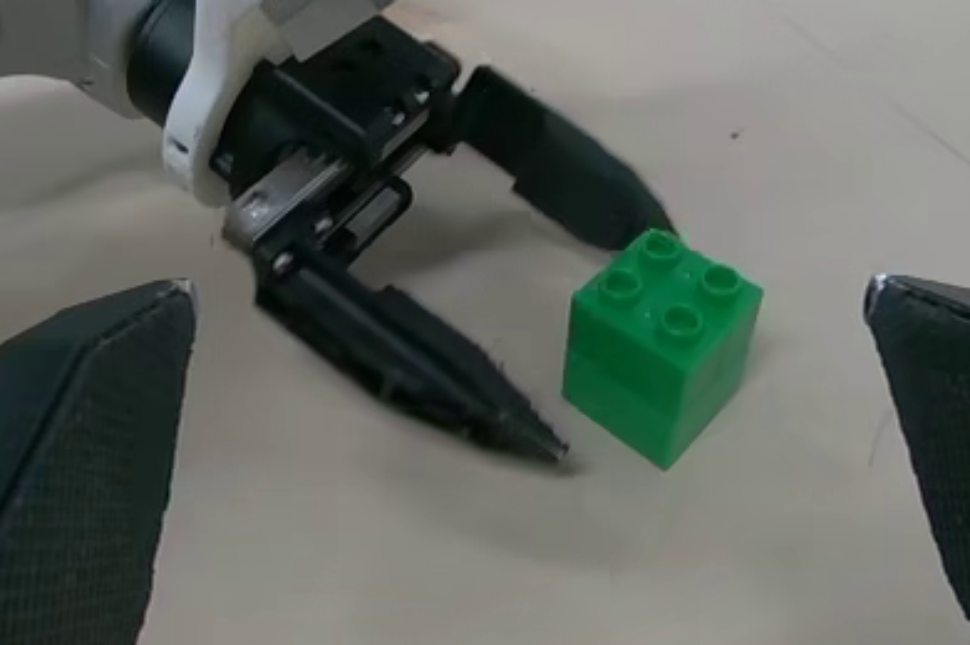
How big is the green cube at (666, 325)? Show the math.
Real size ≈ 4.5 cm
Opposite edges: (598, 424), (710, 263)
Apparent size = √((710 - 598)² + (424 - 263)²) = 196 px
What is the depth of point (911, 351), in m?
0.093
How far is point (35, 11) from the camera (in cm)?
23.3
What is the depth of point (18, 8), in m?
0.231
